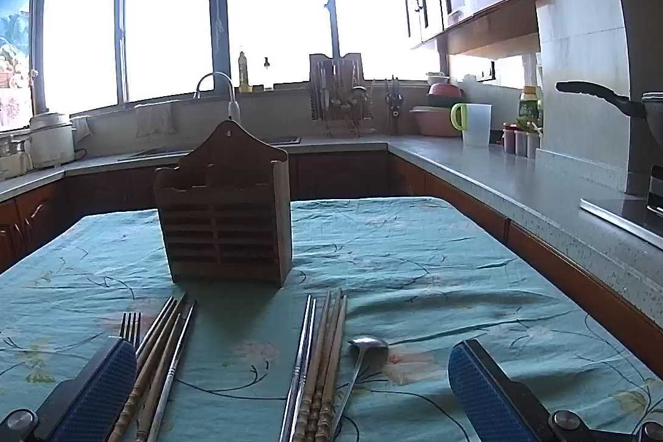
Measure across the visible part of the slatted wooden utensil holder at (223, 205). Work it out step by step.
Actual span: about 19.1 cm
Opposite edges: (223, 122), (223, 279)
Span in pixels = 279 - 122 = 157 px
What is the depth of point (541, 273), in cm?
42.1
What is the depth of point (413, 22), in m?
1.636
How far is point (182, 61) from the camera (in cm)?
201.9
